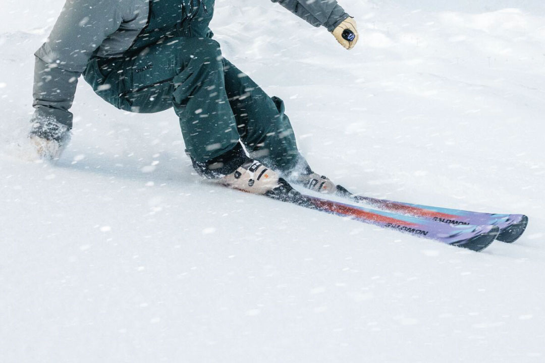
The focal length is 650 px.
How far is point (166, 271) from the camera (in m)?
1.681
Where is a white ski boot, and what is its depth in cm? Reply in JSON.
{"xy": [252, 178], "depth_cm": 254.3}
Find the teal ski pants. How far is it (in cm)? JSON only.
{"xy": [200, 99], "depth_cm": 245.1}
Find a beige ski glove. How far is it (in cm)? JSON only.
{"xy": [346, 33], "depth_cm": 281.3}
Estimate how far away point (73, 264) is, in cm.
167.1
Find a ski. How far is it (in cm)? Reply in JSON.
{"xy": [393, 220], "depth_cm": 231.0}
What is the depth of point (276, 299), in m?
1.614
